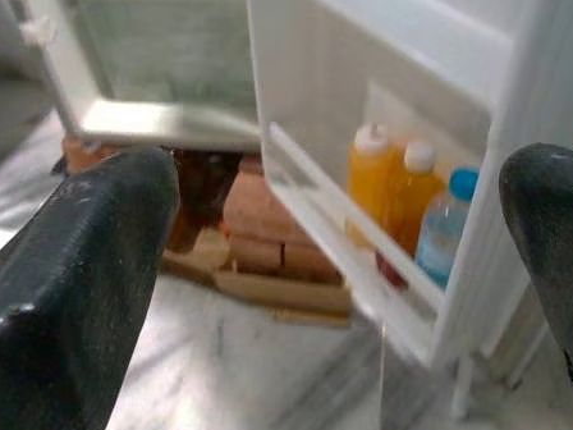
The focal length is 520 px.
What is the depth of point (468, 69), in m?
0.378
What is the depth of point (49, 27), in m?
0.824
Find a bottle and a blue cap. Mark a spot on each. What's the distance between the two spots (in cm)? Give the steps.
Bottle: at (443, 222), depth: about 48.0 cm
Blue cap: at (463, 177), depth: about 45.0 cm
Gap across the image: about 4.4 cm
Depth gap = 48.0 - 45.0 = 3.0 cm
Distance = sqrt(gap across the image^2 + depth gap^2) = sqrt(4.4^2 + 3.0^2) = 5.3 cm
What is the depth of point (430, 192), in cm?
52.2
